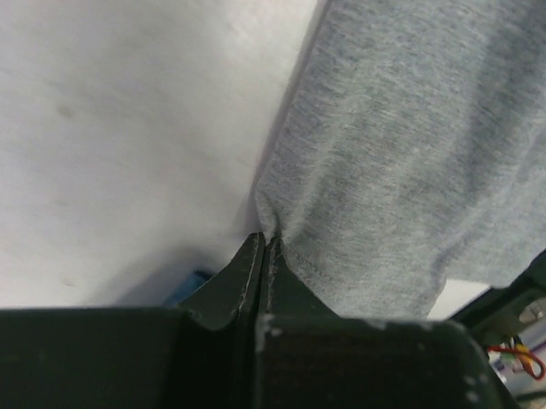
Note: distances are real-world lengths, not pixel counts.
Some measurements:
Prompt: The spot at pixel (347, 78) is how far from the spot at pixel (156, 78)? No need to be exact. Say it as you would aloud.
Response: six centimetres

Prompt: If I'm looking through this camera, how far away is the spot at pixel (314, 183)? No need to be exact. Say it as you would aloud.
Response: fourteen centimetres

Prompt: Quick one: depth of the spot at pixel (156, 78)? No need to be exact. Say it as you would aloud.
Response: ten centimetres

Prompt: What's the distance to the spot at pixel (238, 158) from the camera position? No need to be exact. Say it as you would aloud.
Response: thirteen centimetres

